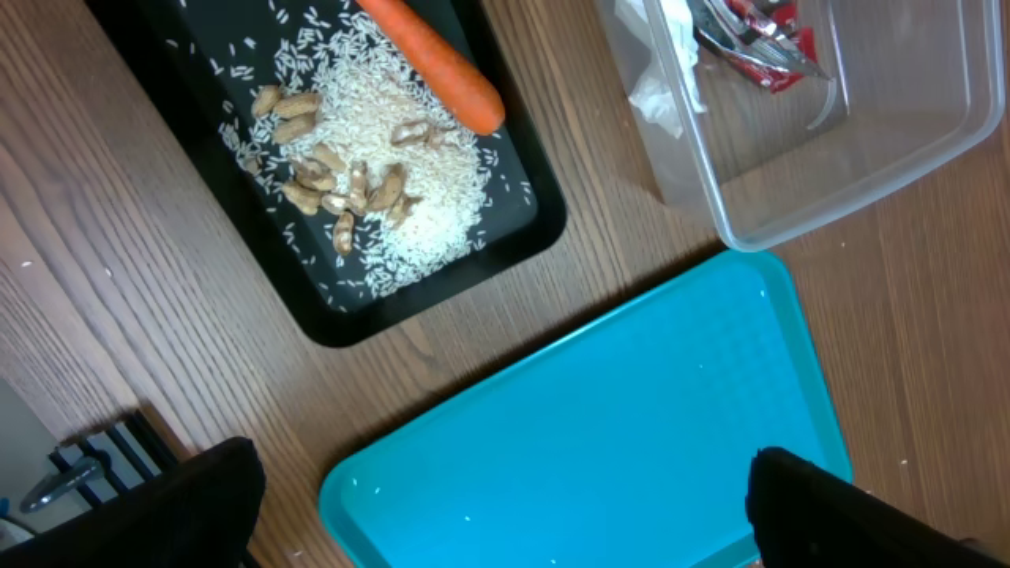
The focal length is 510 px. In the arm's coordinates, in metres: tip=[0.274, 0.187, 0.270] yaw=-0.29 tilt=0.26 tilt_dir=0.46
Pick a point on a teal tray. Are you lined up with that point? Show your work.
Teal tray: at (633, 426)
Going straight down, the gripper lands at: (430, 227)
Offset right in the image ≈ 0.163 m
Offset up in the image ≈ -0.173 m
Image right, in the arm's axes = (cos(yaw), sin(yaw)) = (cos(-0.29), sin(-0.29)) = (0.958, -0.286)
Image up, in the arm's axes = (-sin(yaw), cos(yaw)) = (0.286, 0.958)
Move = offset right × image right + offset up × image up = 0.163 × (0.958, -0.286) + (-0.173) × (0.286, 0.958) = (0.107, -0.212) m
Target = tip + move = (0.274, 0.187) + (0.107, -0.212) = (0.381, -0.025) m
Length of the move = √(0.107² + (-0.212)²) = 0.237 m
Lined up (within 0.02 m)? 0.237 ≥ 0.02, so no
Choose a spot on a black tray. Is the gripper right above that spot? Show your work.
Black tray: at (521, 237)
Going straight down, the gripper lands at: (430, 227)
Offset right in the image ≈ 0.063 m
Offset up in the image ≈ -0.008 m
Image right, in the arm's axes = (cos(yaw), sin(yaw)) = (cos(-0.29), sin(-0.29)) = (0.958, -0.286)
Image up, in the arm's axes = (-sin(yaw), cos(yaw)) = (0.286, 0.958)
Move = offset right × image right + offset up × image up = 0.063 × (0.958, -0.286) + (-0.008) × (0.286, 0.958) = (0.058, -0.026) m
Target = tip + move = (0.274, 0.187) + (0.058, -0.026) = (0.332, 0.161) m
Length of the move = √(0.058² + (-0.026)²) = 0.064 m
Lined up (within 0.02 m)? 0.064 ≥ 0.02, so no
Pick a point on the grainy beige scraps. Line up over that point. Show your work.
Grainy beige scraps: at (363, 166)
Going straight down, the gripper lands at: (430, 227)
Offset right in the image ≈ -0.042 m
Offset up in the image ≈ 0.042 m
Image right, in the arm's axes = (cos(yaw), sin(yaw)) = (cos(-0.29), sin(-0.29)) = (0.958, -0.286)
Image up, in the arm's axes = (-sin(yaw), cos(yaw)) = (0.286, 0.958)
Move = offset right × image right + offset up × image up = -0.042 × (0.958, -0.286) + 0.042 × (0.286, 0.958) = (-0.028, 0.052) m
Target = tip + move = (0.274, 0.187) + (-0.028, 0.052) = (0.246, 0.239) m
Length of the move = √((-0.028)² + 0.052²) = 0.059 m
Lined up before moving (within 0.02 m)? 0.059 ≥ 0.02, so no
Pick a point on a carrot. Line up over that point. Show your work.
Carrot: at (434, 67)
Going straight down, the gripper lands at: (430, 227)
Offset right in the image ≈ 0.004 m
Offset up in the image ≈ 0.100 m
Image right, in the arm's axes = (cos(yaw), sin(yaw)) = (cos(-0.29), sin(-0.29)) = (0.958, -0.286)
Image up, in the arm's axes = (-sin(yaw), cos(yaw)) = (0.286, 0.958)
Move = offset right × image right + offset up × image up = 0.004 × (0.958, -0.286) + 0.100 × (0.286, 0.958) = (0.032, 0.095) m
Target = tip + move = (0.274, 0.187) + (0.032, 0.095) = (0.306, 0.282) m
Length of the move = √(0.032² + 0.095²) = 0.100 m
Lined up before moving (within 0.02 m)? 0.100 ≥ 0.02, so no
